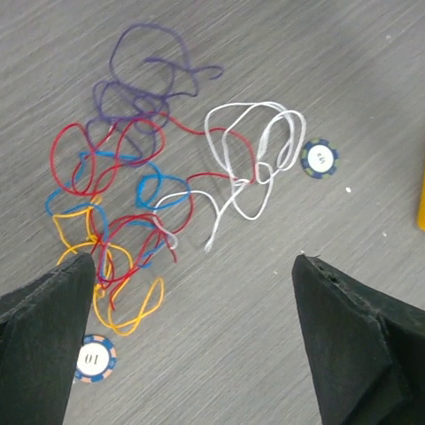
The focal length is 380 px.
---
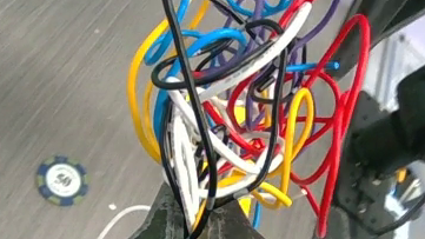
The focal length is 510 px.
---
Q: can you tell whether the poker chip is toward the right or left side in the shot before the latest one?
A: right
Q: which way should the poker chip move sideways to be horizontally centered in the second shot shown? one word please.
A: right
